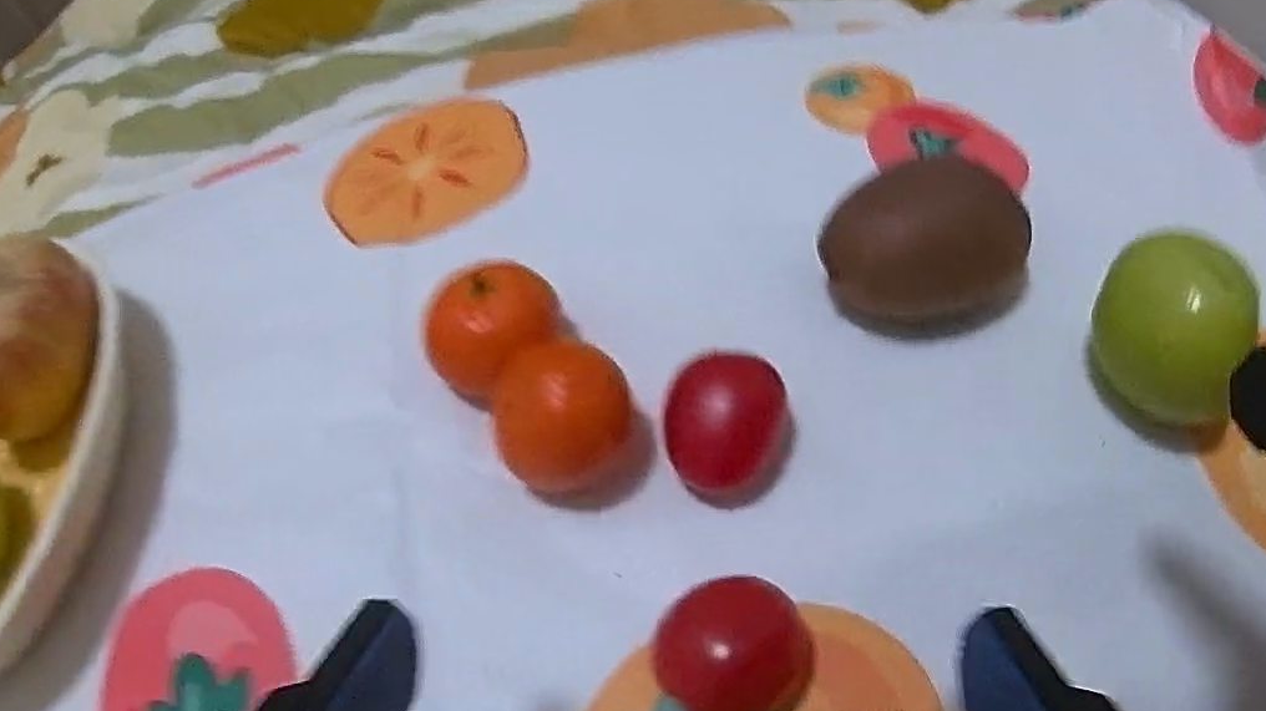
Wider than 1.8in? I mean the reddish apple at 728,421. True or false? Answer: False
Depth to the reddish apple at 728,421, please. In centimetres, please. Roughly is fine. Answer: 18
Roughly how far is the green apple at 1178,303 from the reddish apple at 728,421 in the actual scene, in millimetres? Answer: 119
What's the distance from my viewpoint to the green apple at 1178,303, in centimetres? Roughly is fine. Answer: 17
